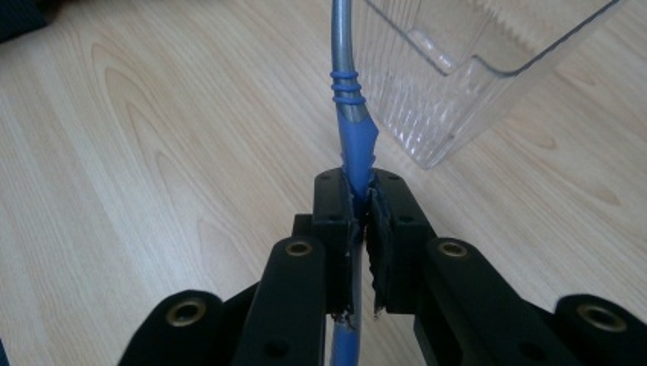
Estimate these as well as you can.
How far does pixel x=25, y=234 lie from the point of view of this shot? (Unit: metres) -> It's roughly 0.208 metres from the lens.
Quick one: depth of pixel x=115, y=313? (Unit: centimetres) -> 19.1 centimetres.
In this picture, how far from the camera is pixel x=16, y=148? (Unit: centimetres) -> It's about 22.9 centimetres away.
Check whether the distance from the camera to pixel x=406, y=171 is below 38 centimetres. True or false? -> True
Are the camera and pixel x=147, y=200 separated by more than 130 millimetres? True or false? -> True
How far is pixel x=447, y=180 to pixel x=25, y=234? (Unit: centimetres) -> 27.3 centimetres or so.
